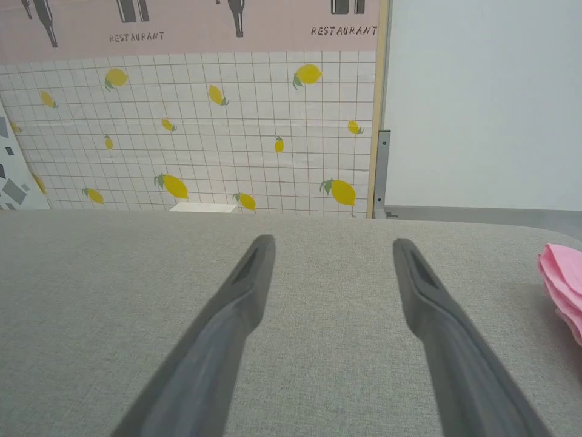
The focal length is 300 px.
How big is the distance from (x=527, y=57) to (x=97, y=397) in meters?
1.204

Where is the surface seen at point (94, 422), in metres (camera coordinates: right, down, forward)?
(-0.138, 0.144, 0.219)

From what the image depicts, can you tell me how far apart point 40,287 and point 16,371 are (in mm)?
118

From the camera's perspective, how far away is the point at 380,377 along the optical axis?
224 mm

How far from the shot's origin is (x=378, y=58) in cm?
78.2

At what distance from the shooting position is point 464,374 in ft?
0.192

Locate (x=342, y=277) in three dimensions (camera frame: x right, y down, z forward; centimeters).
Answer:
(5.8, 6.6, 33.2)

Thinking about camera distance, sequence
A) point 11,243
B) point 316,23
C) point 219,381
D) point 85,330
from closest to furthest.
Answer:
point 219,381 → point 85,330 → point 11,243 → point 316,23

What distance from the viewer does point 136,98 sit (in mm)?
973

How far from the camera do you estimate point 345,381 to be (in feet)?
0.735

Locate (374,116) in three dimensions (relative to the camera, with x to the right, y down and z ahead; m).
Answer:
(0.246, -0.298, 0.853)

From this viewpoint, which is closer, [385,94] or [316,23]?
[316,23]

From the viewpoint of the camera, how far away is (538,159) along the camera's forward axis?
3.058 ft

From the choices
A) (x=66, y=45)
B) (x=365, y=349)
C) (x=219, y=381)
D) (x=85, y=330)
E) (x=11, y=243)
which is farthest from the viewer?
(x=66, y=45)

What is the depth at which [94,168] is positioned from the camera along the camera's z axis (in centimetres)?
113.1

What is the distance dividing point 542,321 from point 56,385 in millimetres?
428

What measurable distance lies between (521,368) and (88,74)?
1.242 m

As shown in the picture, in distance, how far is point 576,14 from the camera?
0.733 metres

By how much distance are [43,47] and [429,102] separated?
3.997 ft

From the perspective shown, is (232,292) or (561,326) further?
(561,326)

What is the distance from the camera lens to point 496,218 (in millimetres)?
1061

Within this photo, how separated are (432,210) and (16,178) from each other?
1.625m

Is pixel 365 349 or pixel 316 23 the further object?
pixel 316 23
